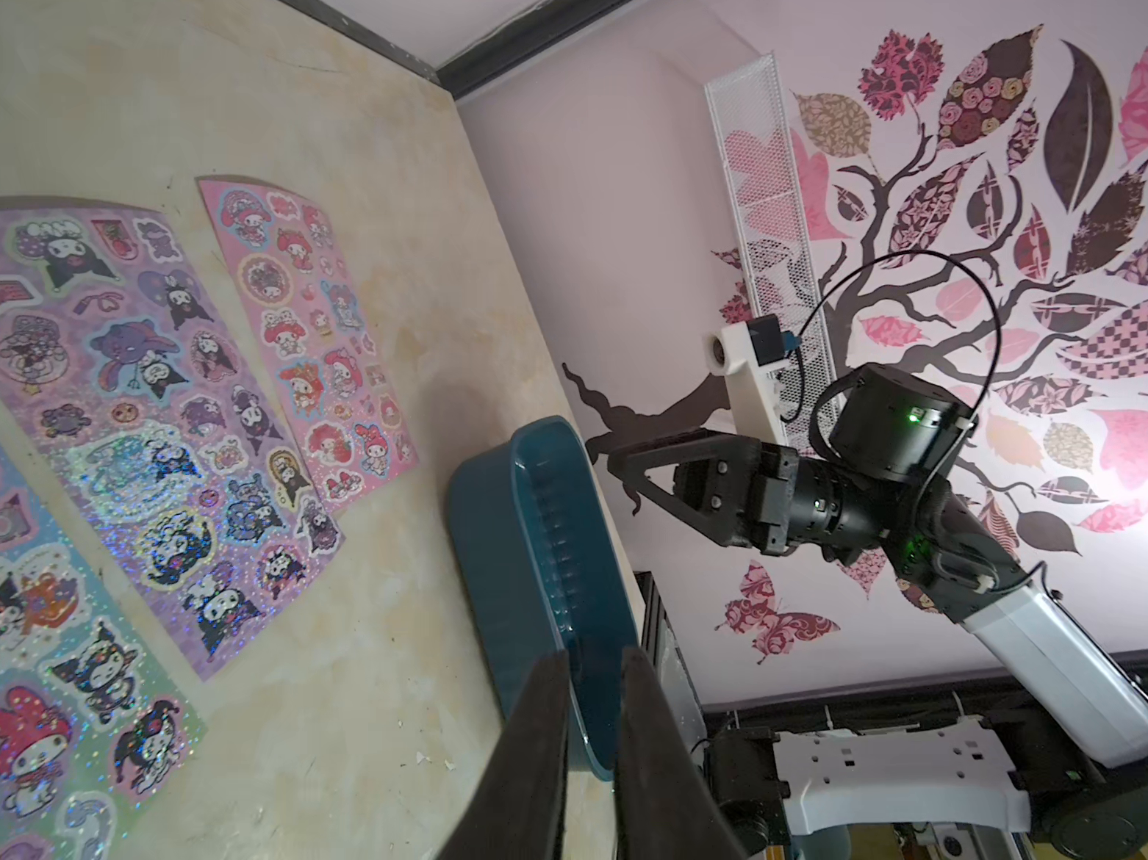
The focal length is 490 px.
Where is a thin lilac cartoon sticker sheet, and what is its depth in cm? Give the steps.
Pixel: (73, 301)
Endpoints: (42, 452), (222, 324)
Apparent size = √((222 - 42)² + (452 - 324)²) = 221 px
Real size ≈ 8.3 cm
Distance from the camera = focal length × real size / apparent size = 490 × 8.3 / 221 = 18.4 cm
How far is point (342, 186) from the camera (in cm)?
35.0
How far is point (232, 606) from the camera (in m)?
0.203
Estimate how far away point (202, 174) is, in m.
0.247
